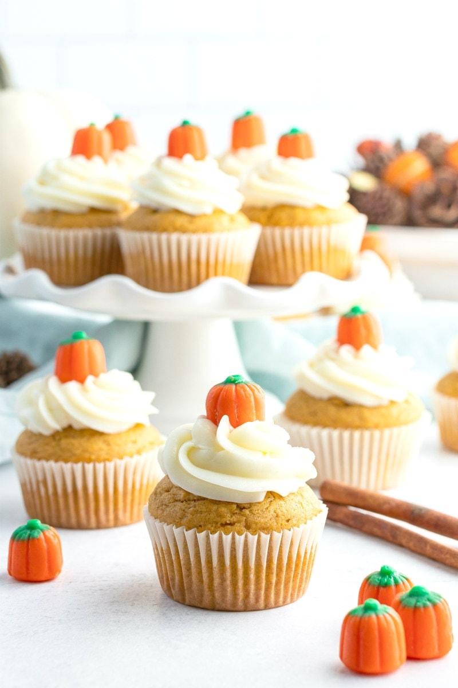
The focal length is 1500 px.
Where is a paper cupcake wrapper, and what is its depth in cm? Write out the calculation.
Location: (234, 565)
Edges: (156, 565), (312, 565)
Apparent size = 312 - 156 = 156 px
True size ≈ 6.0 cm
Depth = focal length · true size / apparent size = 1500 · 6.0 / 156 = 57.7 cm
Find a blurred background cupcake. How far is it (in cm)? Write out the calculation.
Location: (186, 221)
Edges: (182, 289), (192, 124)
Apparent size = √((192 - 182)² + (289 - 124)²) = 165 px
True size ≈ 8.2 cm
Depth = focal length · true size / apparent size = 1500 · 8.2 / 165 = 74.5 cm
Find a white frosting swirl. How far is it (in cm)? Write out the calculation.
Location: (235, 461)
Edges: (158, 455), (314, 466)
Apparent size = √((314 - 158)² + (466 - 455)²) = 156 px
True size ≈ 5.9 cm
Depth = focal length · true size / apparent size = 1500 · 5.9 / 156 = 56.7 cm
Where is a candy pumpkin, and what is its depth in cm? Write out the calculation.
Location: (372, 639)
Edges: (369, 598), (374, 673)
Apparent size = √((374 - 369)² + (673 - 598)²) = 75 px
True size ≈ 2.6 cm
Depth = focal length · true size / apparent size = 1500 · 2.6 / 75 = 52.0 cm
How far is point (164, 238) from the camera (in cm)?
73.2
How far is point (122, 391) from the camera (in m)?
0.669
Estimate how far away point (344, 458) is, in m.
0.721
